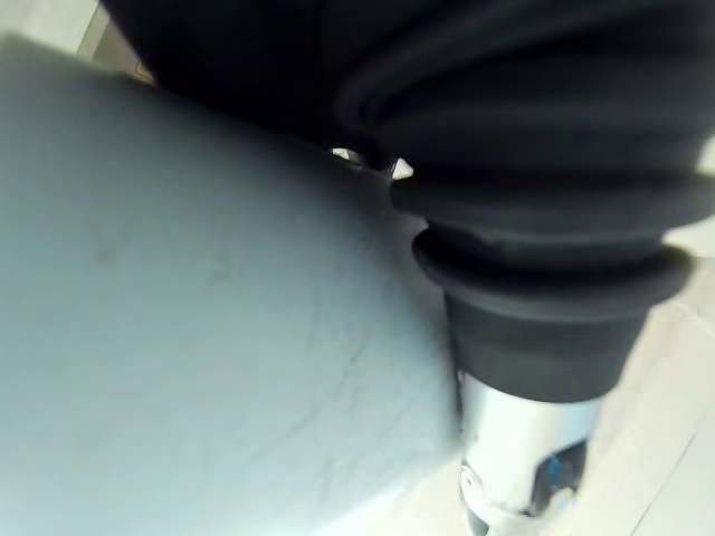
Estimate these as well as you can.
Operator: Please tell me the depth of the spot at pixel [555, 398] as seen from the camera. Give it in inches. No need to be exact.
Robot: 3
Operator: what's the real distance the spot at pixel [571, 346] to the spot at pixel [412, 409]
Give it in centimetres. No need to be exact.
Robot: 3
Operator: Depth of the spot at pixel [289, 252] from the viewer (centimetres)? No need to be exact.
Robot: 6
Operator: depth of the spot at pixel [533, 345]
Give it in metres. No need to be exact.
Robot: 0.06
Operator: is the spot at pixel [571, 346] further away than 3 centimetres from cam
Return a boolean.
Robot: True
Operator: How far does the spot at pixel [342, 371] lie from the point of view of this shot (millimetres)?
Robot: 66
